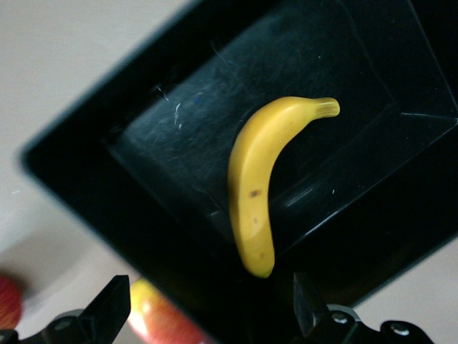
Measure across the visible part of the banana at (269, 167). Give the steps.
Physical size: about 15.1 cm
Edge pixels: (236, 245), (299, 97)
Size in the image = sqrt((299 - 236)^2 + (245 - 97)^2) = 161 px
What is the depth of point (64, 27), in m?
0.231
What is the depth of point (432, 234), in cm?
21.7
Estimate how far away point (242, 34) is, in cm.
24.5
